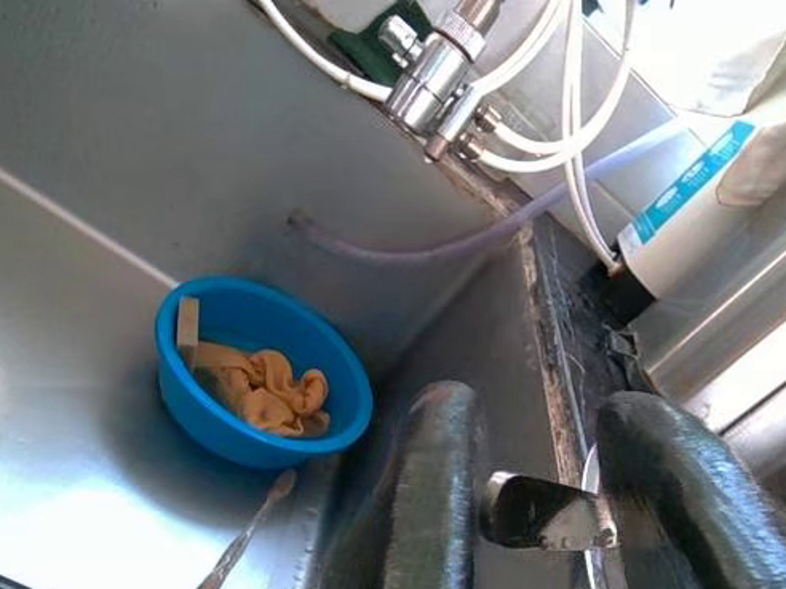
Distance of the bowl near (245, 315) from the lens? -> approx. 19.5 inches
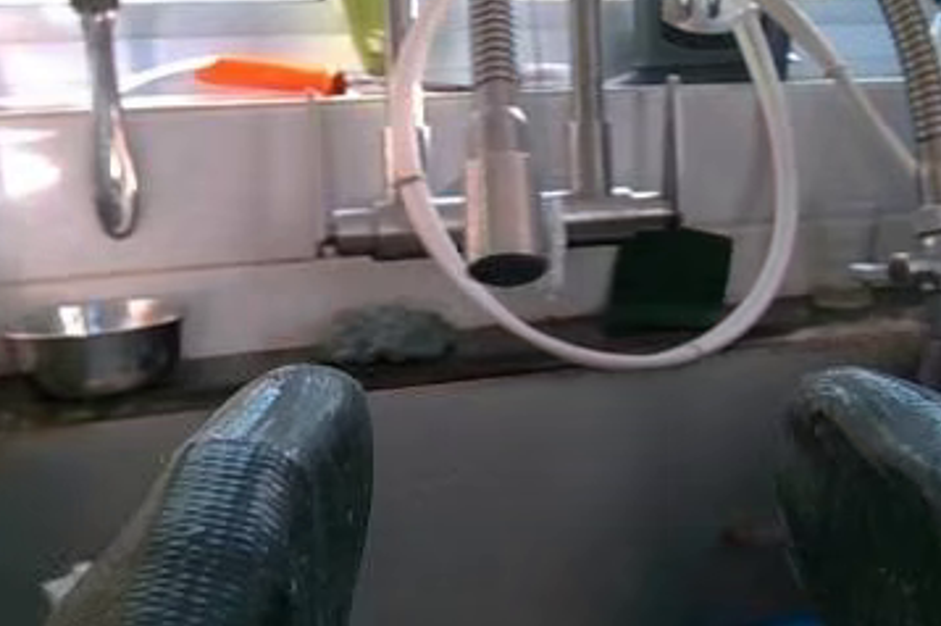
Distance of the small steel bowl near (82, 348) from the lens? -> approx. 18.0 inches
